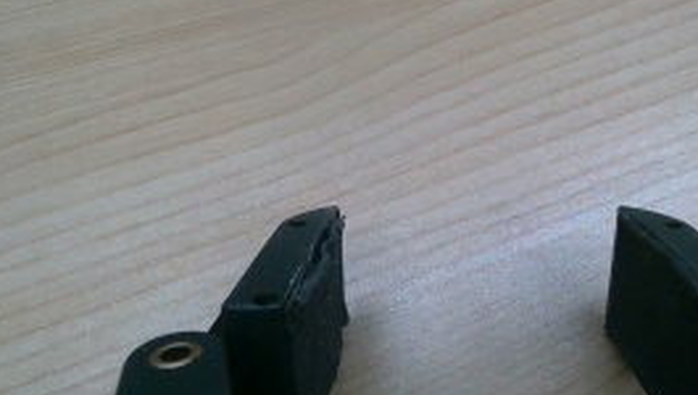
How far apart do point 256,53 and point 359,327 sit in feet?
0.274

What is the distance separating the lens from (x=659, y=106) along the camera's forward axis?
0.128 meters

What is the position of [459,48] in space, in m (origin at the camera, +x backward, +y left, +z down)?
(-0.148, -0.029, -0.039)

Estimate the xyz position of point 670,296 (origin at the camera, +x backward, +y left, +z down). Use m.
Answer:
(-0.069, -0.041, 0.013)

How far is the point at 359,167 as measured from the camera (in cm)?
13.2

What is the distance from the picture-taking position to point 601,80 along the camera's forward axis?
135 mm

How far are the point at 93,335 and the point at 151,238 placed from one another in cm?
2.3

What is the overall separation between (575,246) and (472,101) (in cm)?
4.5

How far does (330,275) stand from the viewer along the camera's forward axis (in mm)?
86

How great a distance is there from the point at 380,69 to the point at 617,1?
6.8 centimetres

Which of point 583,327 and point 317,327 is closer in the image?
point 317,327

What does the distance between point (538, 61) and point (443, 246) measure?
0.191ft

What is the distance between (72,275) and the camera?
0.128 meters

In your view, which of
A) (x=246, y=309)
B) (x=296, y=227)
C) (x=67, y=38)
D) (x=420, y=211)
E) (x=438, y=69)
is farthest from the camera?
(x=67, y=38)

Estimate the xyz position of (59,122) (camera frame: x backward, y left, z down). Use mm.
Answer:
(-155, 72, -19)

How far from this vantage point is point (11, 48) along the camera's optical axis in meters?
0.174

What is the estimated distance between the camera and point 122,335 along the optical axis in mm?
118

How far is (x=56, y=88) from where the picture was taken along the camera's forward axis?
162mm

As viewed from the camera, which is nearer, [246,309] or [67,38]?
[246,309]

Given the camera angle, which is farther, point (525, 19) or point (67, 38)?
point (67, 38)

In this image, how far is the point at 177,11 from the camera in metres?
0.173

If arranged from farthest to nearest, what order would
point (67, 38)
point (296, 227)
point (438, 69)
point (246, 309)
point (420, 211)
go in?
point (67, 38) → point (438, 69) → point (420, 211) → point (296, 227) → point (246, 309)
